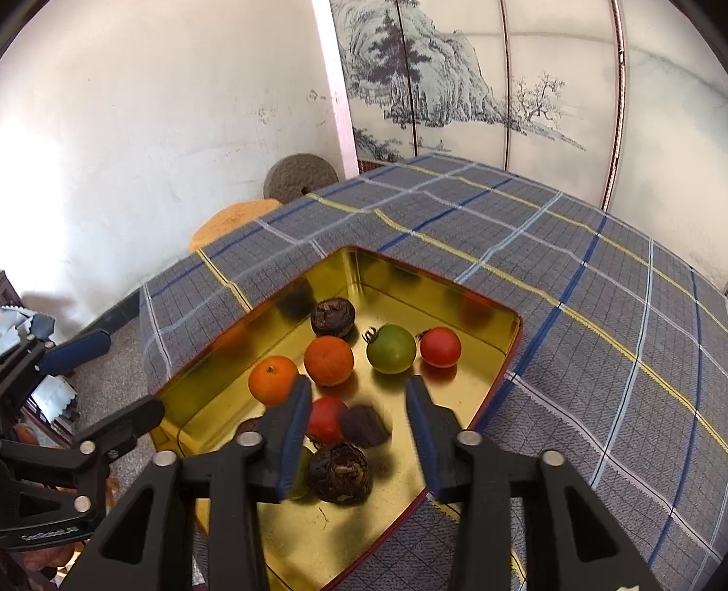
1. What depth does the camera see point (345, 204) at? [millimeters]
461
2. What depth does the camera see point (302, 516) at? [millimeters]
143
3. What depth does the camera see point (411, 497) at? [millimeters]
148
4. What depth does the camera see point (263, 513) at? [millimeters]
145
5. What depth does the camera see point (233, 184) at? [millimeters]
1424
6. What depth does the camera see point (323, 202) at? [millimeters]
478
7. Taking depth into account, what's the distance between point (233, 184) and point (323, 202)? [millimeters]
1237
